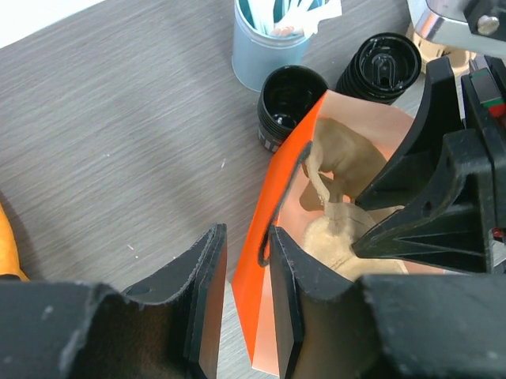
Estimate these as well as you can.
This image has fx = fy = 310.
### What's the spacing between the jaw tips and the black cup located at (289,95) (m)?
It's 0.295 m.

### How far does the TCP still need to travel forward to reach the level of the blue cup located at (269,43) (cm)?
Roughly 28.8 cm.

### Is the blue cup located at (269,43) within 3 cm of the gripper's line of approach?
no

